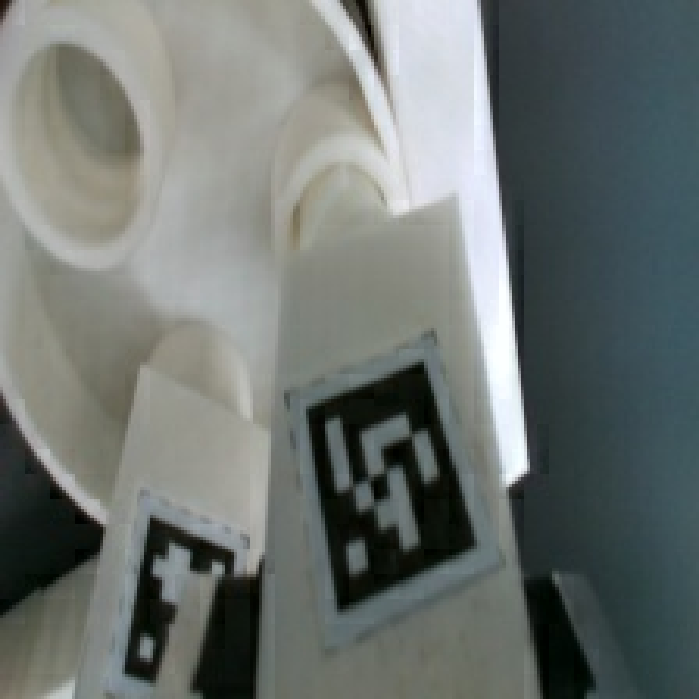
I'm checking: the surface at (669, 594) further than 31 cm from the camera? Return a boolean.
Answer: false
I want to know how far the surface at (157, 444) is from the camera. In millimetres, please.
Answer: 116 mm
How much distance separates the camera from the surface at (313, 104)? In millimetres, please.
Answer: 119 mm
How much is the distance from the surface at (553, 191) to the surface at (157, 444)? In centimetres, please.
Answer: 12.4 cm
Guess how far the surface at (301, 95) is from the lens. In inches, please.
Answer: 4.9 in
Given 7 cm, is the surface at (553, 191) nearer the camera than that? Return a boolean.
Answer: false
